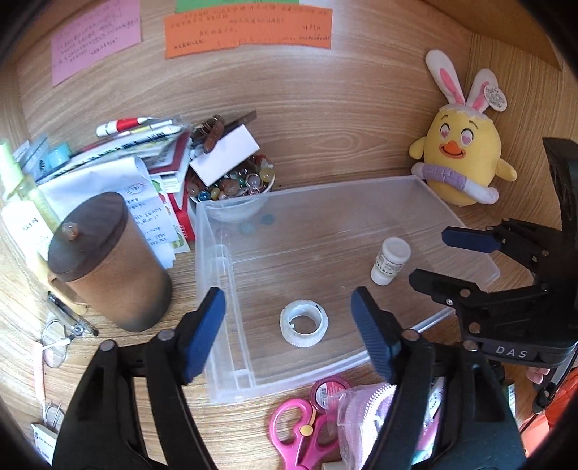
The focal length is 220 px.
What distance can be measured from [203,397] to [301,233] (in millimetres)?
202

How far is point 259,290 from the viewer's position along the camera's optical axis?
21.6 centimetres

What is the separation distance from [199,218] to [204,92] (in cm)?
17.0

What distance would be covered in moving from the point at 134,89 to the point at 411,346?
0.340 m

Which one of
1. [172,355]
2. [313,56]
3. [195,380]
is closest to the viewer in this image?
[172,355]

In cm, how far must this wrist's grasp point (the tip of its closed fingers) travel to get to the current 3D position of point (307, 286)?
9.4

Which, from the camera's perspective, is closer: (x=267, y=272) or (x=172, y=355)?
(x=172, y=355)

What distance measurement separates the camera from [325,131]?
306mm

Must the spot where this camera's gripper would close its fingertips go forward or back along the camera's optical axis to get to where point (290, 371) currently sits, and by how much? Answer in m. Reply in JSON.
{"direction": "forward", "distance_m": 0.031}

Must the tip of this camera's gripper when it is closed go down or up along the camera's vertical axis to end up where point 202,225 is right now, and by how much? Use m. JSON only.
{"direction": "up", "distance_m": 0.042}

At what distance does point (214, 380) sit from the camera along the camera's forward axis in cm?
9.2

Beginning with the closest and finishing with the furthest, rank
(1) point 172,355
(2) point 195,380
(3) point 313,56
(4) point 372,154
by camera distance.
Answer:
(1) point 172,355
(2) point 195,380
(3) point 313,56
(4) point 372,154

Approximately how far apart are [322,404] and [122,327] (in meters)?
0.198

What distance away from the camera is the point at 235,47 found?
188 millimetres

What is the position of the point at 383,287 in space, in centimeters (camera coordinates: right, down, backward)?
(10.1, 5.7, -21.8)

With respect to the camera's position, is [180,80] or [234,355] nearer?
[234,355]

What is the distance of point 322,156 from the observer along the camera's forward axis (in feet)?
1.100

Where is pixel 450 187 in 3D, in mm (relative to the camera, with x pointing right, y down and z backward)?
(254, -73, -278)

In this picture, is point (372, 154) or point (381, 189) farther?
point (372, 154)

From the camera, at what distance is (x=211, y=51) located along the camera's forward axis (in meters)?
0.184

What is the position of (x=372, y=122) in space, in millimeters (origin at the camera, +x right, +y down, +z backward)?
(136, -183, -313)

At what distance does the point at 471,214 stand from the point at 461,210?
0.027m

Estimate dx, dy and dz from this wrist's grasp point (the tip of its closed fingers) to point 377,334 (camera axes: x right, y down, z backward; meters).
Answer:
(0.033, 0.002, 0.059)

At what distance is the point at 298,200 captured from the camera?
0.708ft

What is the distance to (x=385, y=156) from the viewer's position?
14.59 inches

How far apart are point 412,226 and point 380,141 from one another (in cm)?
17.2

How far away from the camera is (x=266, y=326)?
190mm
